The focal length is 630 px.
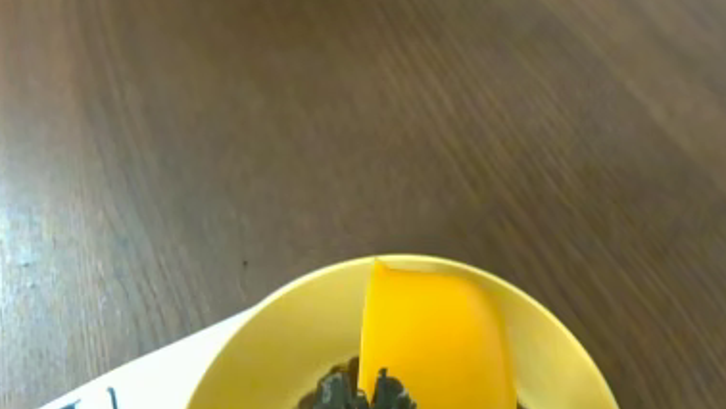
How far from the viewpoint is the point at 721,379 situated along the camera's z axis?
0.238 meters

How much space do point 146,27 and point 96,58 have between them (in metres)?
0.037

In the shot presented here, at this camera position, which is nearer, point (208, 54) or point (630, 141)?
point (630, 141)

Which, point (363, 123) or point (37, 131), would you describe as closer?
point (363, 123)

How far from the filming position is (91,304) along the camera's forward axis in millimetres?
297

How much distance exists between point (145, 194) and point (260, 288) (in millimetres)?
90

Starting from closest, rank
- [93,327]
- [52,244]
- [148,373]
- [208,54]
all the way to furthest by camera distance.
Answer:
1. [148,373]
2. [93,327]
3. [52,244]
4. [208,54]

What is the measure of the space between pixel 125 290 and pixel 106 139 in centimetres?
10.2

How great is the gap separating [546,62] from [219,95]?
18.5 cm

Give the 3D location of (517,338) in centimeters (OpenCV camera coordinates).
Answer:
(4.5, 3.9, 18.0)

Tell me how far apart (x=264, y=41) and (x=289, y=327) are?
23.2cm

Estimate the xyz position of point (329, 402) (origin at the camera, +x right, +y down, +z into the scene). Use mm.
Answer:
(-4, 26, 84)

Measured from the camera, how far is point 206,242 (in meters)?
0.306

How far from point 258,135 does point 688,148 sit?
0.217 metres

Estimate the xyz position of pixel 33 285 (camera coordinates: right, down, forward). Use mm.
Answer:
(-162, 40, 309)

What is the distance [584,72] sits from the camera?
33.0 cm

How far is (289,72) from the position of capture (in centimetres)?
36.3

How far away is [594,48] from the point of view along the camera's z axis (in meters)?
0.338

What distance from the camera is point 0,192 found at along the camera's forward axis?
34.5cm

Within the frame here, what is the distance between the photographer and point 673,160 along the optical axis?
0.961 ft

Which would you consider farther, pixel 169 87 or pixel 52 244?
pixel 169 87

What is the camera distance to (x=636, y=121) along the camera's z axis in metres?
0.307

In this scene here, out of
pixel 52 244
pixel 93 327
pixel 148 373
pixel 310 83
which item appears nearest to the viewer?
pixel 148 373
